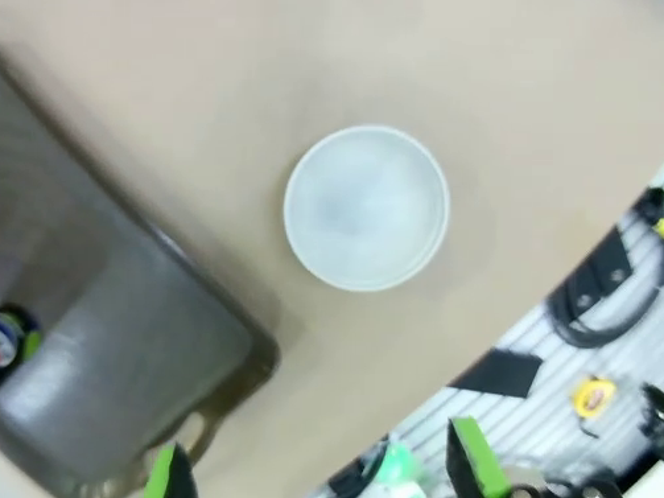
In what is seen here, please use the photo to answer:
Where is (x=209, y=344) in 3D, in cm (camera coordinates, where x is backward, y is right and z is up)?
(-37.7, -10.0, -7.8)

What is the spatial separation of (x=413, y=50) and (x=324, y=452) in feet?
1.162

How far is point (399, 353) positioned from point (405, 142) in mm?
182

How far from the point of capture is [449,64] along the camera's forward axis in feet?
1.155

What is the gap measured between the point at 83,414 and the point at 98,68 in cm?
29.8

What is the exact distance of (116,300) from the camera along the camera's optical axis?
0.357m

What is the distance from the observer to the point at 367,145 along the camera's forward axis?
0.337 meters

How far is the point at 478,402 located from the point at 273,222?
1.303 feet

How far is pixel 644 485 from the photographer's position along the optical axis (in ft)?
2.037

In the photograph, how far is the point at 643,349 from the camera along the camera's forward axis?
0.616 m

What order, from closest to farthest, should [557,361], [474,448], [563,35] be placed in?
[474,448], [563,35], [557,361]

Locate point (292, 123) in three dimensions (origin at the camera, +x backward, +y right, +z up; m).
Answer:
(-0.348, -0.029, 0.093)

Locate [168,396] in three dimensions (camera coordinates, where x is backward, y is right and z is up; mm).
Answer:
(-383, -140, -128)

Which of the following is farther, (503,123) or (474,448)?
(503,123)

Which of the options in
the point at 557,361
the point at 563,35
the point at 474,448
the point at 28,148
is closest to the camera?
the point at 474,448

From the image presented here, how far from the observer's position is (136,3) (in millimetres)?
310

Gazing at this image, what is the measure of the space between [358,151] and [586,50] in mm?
236

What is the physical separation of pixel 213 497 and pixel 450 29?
0.470 metres

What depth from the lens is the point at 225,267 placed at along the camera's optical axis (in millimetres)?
366

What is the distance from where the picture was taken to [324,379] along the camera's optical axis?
15.69 inches

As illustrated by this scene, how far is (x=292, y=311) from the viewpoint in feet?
1.249

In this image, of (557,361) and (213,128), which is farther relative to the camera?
(557,361)

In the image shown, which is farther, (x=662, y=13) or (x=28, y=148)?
(x=662, y=13)
